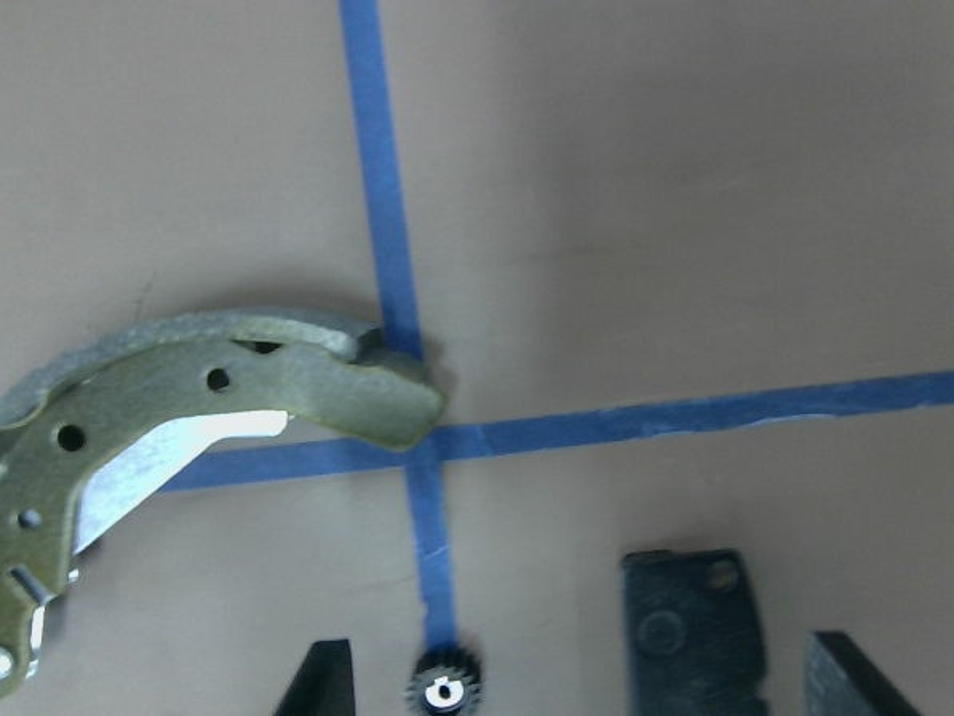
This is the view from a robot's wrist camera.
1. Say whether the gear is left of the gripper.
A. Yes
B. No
A
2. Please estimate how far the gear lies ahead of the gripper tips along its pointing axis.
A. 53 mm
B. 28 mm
A
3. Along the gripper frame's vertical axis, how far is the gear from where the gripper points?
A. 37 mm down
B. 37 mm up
A
